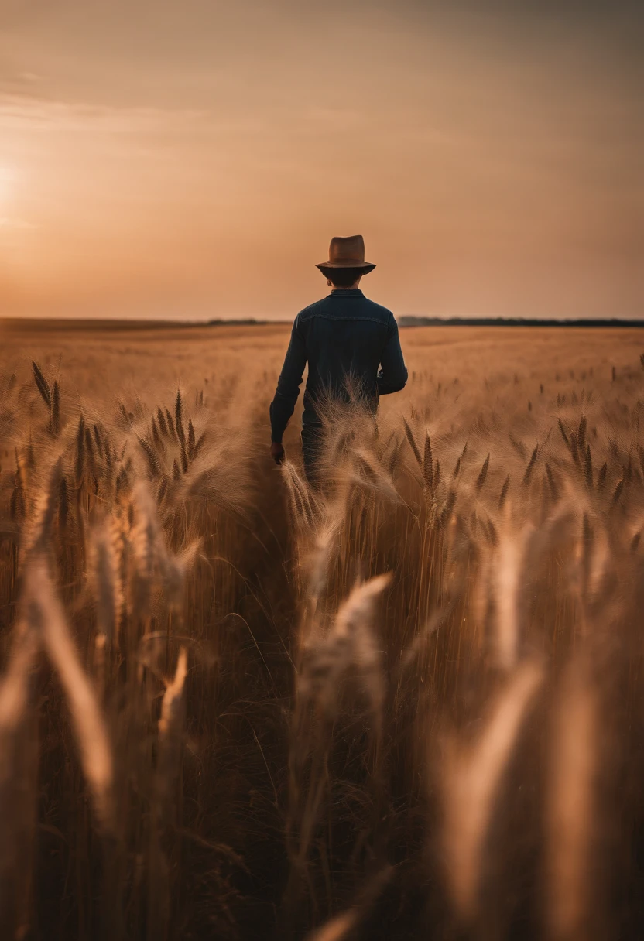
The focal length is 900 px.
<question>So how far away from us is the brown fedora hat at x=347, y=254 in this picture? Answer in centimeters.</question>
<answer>Its depth is about 416.2 centimeters.</answer>
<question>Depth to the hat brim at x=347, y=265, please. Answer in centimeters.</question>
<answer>Close to 413.9 centimeters.</answer>
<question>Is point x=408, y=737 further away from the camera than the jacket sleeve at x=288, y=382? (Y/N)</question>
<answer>N</answer>
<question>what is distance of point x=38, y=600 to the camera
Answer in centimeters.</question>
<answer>Approximately 209.3 centimeters.</answer>
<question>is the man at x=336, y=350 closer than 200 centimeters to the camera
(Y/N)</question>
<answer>N</answer>
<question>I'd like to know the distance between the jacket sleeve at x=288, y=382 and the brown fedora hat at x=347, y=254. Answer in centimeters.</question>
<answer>65.4 centimeters</answer>
